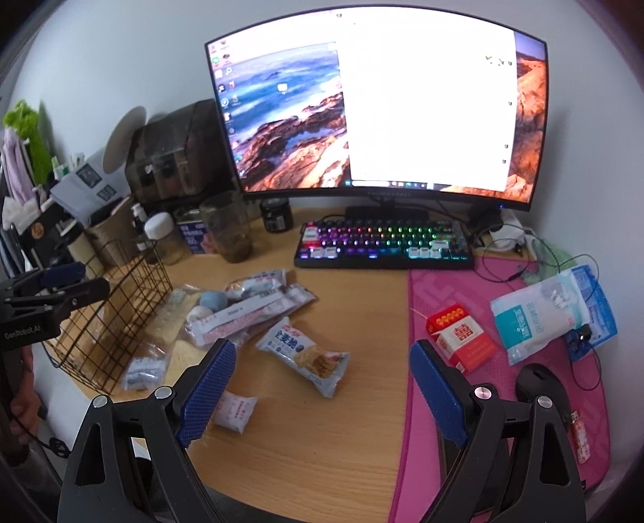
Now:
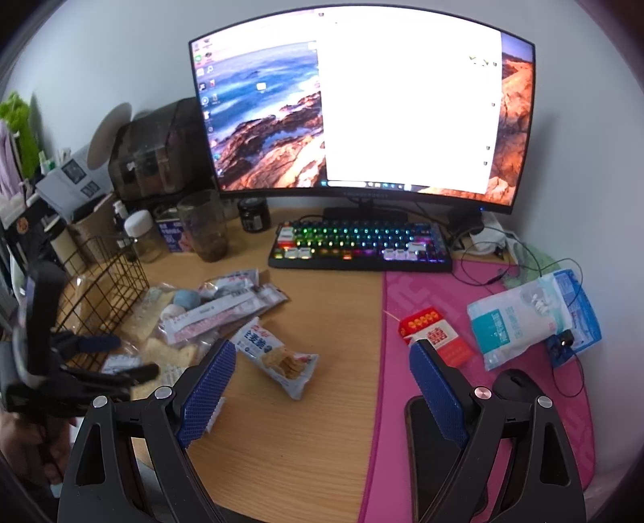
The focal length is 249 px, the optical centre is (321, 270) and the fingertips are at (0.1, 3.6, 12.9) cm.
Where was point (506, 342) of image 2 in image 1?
[528, 337]
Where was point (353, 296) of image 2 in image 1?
[380, 294]
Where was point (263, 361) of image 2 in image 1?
[296, 361]
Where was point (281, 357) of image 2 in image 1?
[313, 356]
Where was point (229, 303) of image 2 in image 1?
[258, 303]
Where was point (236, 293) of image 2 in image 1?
[264, 294]
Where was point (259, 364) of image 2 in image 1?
[290, 364]
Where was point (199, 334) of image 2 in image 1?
[228, 335]
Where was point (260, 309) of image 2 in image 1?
[289, 309]
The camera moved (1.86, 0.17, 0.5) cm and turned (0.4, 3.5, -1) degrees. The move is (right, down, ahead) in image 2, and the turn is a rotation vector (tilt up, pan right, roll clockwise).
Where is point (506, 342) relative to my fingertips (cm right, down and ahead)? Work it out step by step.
In image 1: (528, 337)
Lens distortion: too large to triangulate
Depth ~ 23.9 cm
Right of the camera ~ 23.3 cm
Down from the camera ~ 9.0 cm
From the fingertips = (right, down, depth) - fingertips = (23.3, 9.0, 23.9) - (0.1, 3.6, 12.9) = (23.2, 5.4, 11.0) cm
Between the fingers? no
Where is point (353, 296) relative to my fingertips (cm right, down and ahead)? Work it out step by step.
In image 1: (380, 294)
Lens distortion: too large to triangulate
Depth ~ 36.6 cm
Right of the camera = (x - centre x) * depth / focal length = (353 - 321) * 36.6 / 249 = 4.7 cm
Down from the camera = (y - centre y) * depth / focal length = (296 - 270) * 36.6 / 249 = 3.8 cm
From the fingertips = (right, down, depth) - fingertips = (4.7, 3.8, 36.6) - (0.1, 3.6, 12.9) = (4.6, 0.2, 23.7) cm
Between the fingers? no
